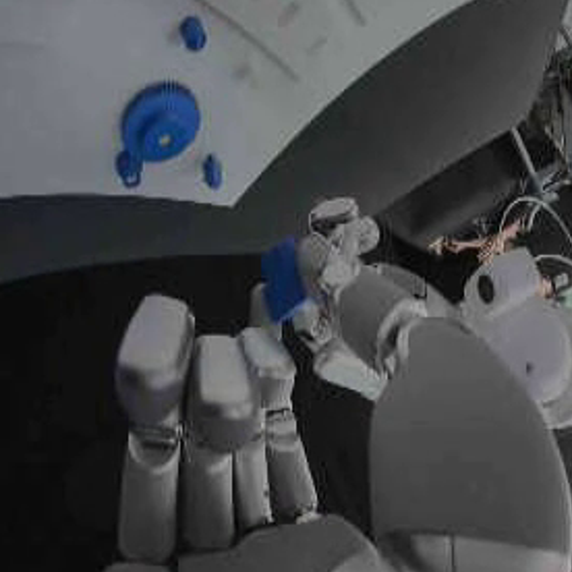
Euclidean point [92, 177]–the gear at [156, 119] ... 0.08 metres
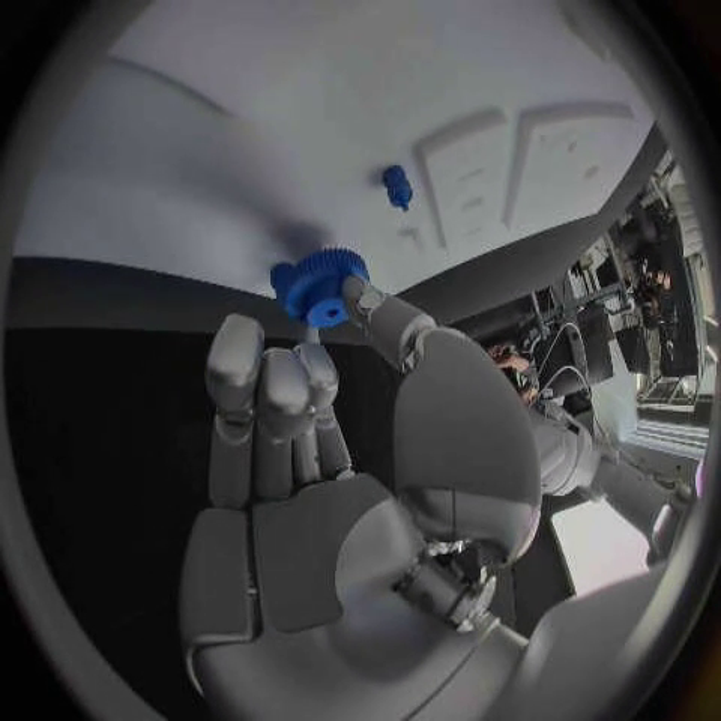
Euclidean point [367, 146]–the small blue peg at [397, 184] ... 0.02 metres
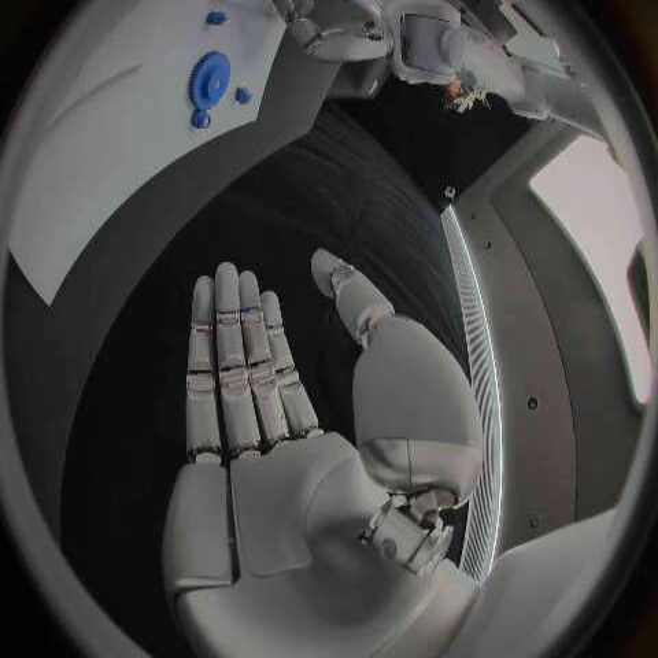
Euclidean point [285, 299]–point [376, 255] ... 0.64 metres
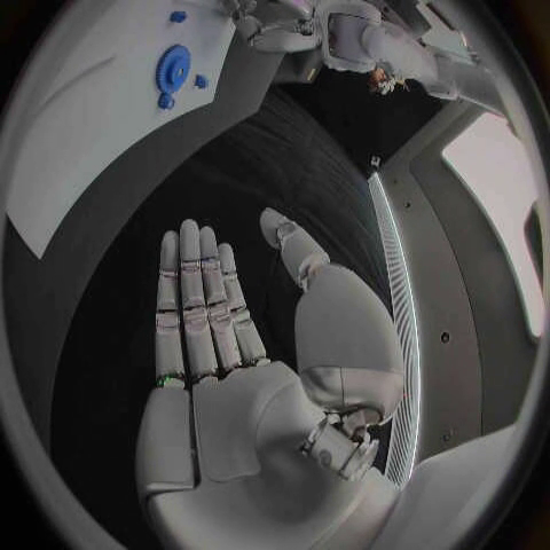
Euclidean point [346, 236]–point [166, 155] ... 1.27 metres
